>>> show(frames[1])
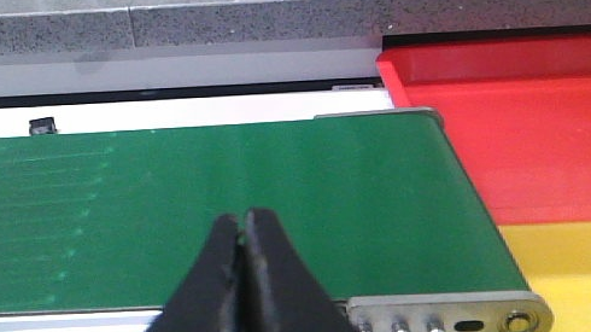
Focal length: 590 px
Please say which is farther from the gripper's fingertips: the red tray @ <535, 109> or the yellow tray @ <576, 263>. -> The red tray
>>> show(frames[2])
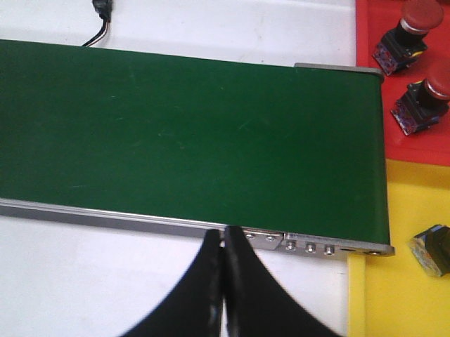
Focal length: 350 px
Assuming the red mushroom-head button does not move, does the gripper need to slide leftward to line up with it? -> No
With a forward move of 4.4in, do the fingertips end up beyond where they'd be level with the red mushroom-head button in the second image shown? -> No
